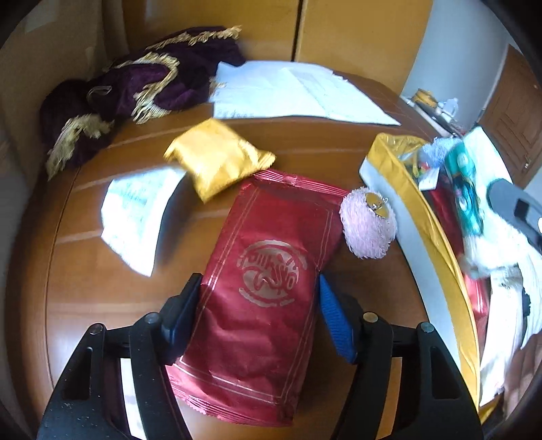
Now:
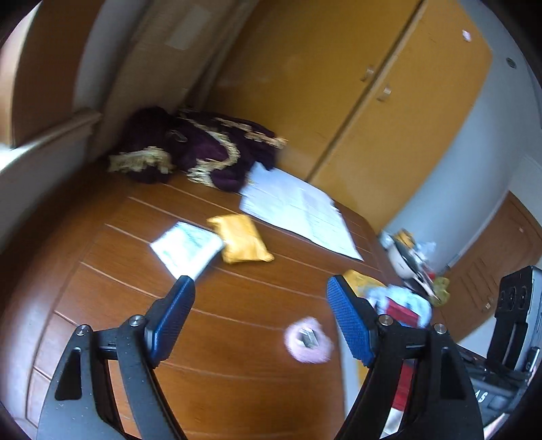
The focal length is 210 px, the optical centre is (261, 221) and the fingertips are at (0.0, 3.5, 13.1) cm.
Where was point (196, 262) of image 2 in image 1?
[151, 229]
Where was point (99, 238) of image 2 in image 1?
[53, 264]
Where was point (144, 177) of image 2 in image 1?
[80, 158]
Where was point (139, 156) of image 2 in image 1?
[63, 141]
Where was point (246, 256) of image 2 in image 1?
[232, 174]
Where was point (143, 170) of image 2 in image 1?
[73, 152]
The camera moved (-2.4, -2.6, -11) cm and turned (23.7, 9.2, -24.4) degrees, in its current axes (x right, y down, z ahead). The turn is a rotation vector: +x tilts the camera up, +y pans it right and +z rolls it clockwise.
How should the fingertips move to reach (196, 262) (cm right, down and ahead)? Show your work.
Same point in image 1: (151, 229)
Lens distortion: large, but it has little effect on this depth
Corrected for the turn = (151, 229) rotated by (-23.7, -9.2, 24.4) degrees = (84, 260)
Parallax in x = 84 - 196 = -112 px
Pixels from centre = 84 - 261 = -177 px
Depth = (focal length · move right - pixels from centre · move ahead) / parallax = (210 · (-2.4) - (-177) · (-11)) / (-112) = (-504 - 1947) / (-112) = -2451 / (-112) = 21.9 cm
Right of the camera ≈ -7.1 cm
Down from the camera ≈ 4.5 cm
From the fingertips = (right, down, depth) - fingertips = (-7.1, 4.5, 21.9) - (0.0, 3.5, 13.1) = (-7.1, 1.0, 8.8) cm
Between the fingers? no
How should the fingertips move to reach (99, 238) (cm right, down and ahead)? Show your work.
Same point in image 1: (53, 264)
Lens distortion: too large to triangulate
Depth by eye ≈ 18.6 cm
Right of the camera ≈ -18.6 cm
Down from the camera ≈ 1.9 cm
From the fingertips = (right, down, depth) - fingertips = (-18.6, 1.9, 18.6) - (0.0, 3.5, 13.1) = (-18.6, -1.6, 5.5) cm
Between the fingers? no
